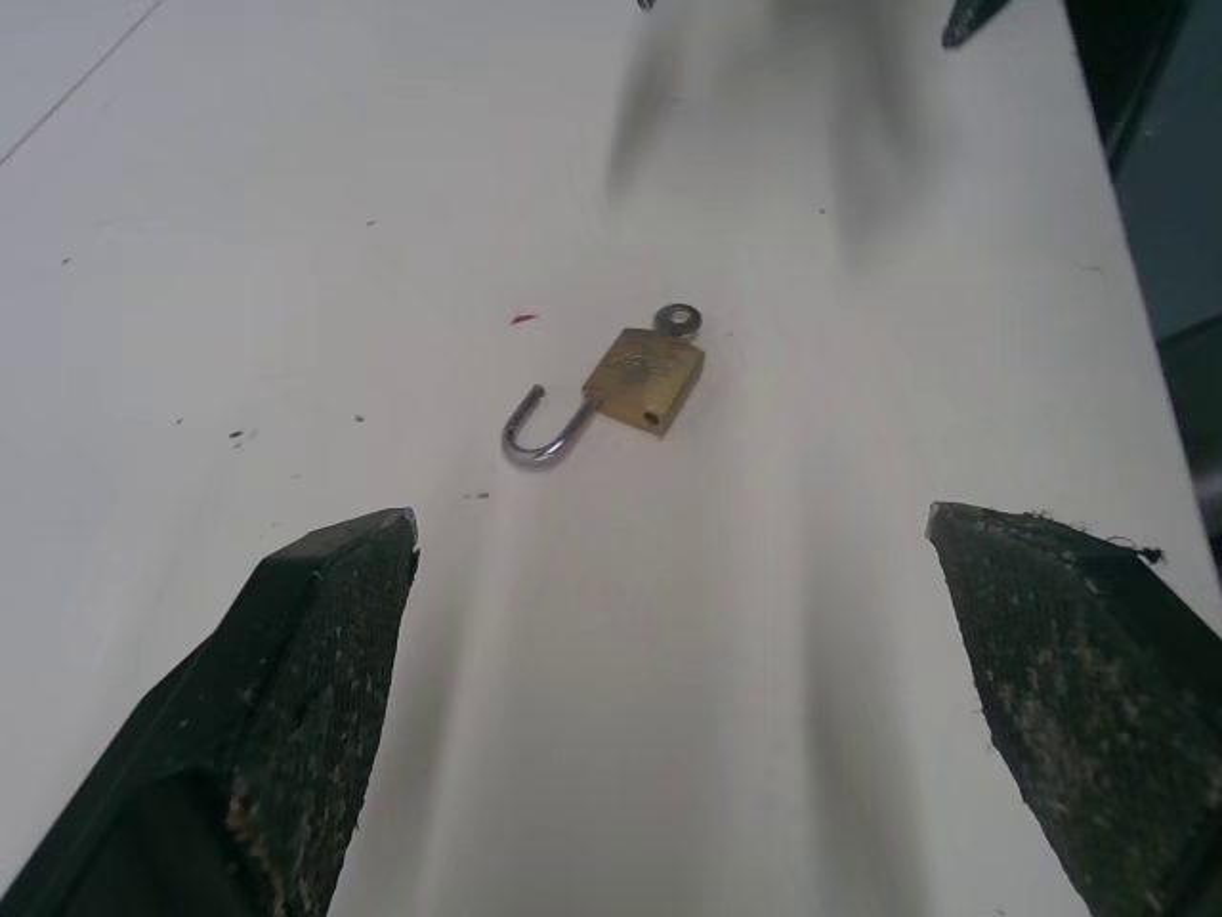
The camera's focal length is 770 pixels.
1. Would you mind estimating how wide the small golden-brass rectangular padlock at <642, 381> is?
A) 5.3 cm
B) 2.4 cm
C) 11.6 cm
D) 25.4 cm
B
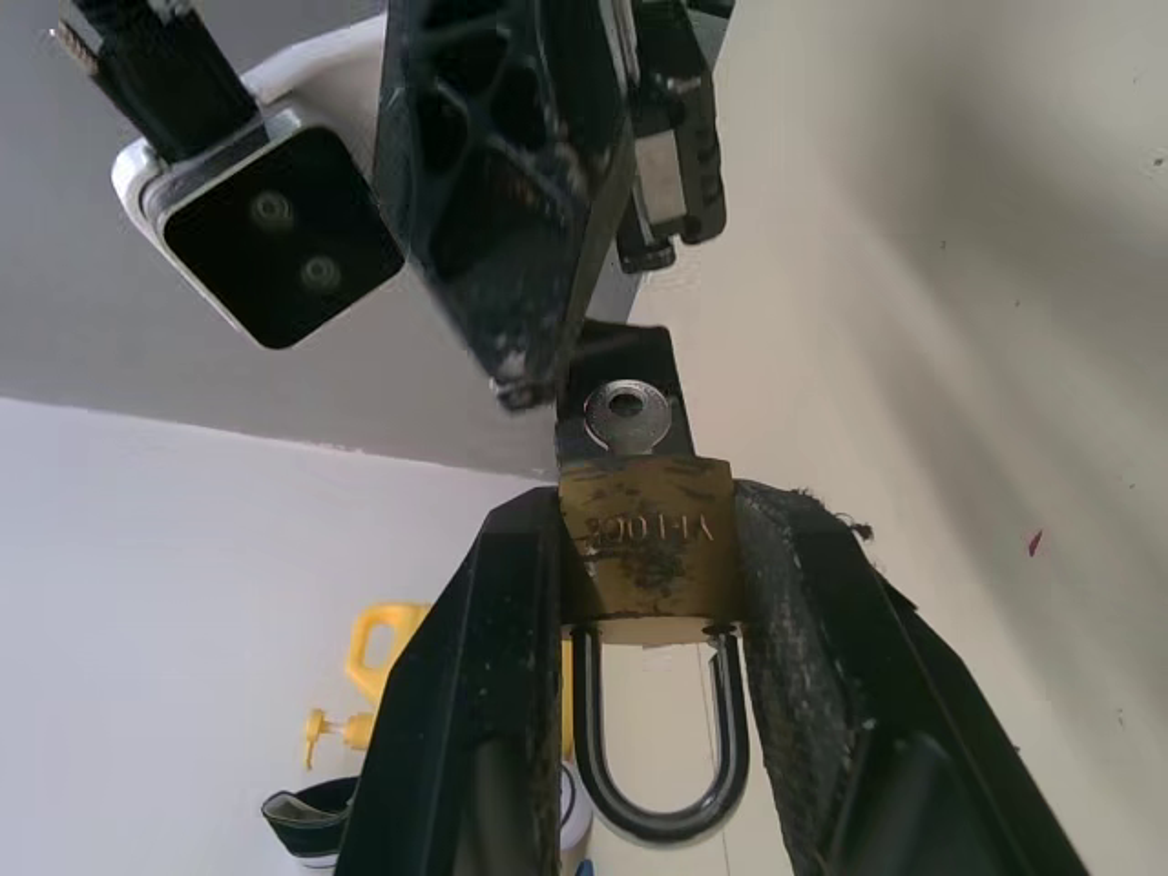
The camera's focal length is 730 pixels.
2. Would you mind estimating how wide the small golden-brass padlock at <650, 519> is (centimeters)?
2.0 cm.
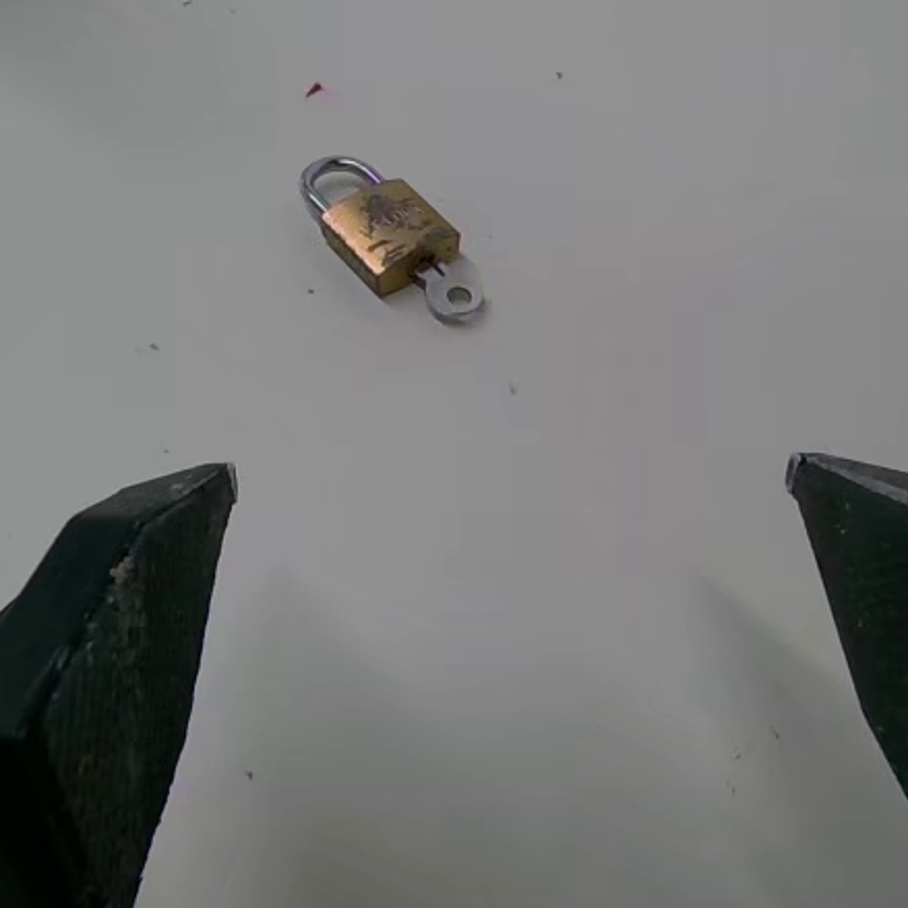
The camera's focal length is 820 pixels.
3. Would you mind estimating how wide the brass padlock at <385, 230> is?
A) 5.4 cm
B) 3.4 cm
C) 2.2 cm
C
